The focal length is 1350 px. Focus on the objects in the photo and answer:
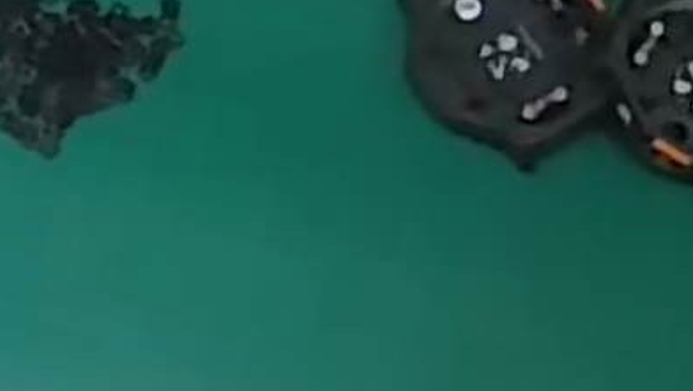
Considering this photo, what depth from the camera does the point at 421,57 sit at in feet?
1.10

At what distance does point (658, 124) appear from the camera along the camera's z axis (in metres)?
0.32

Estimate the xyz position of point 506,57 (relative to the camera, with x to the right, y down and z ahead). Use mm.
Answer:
(40, -34, 337)

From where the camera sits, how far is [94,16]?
1.085ft

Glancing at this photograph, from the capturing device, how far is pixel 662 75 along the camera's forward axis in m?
0.33

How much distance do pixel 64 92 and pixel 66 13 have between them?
2.2 cm

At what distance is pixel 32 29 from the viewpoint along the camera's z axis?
12.85 inches

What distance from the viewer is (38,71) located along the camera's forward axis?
0.32m

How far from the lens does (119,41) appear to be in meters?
0.33

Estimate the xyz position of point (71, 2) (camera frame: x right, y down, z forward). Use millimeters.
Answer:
(-69, -48, 333)

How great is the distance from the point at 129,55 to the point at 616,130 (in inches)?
4.66

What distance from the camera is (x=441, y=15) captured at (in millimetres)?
338

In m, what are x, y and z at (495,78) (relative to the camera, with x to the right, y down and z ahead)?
(0.037, -0.029, 0.335)

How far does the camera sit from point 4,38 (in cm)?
32.6
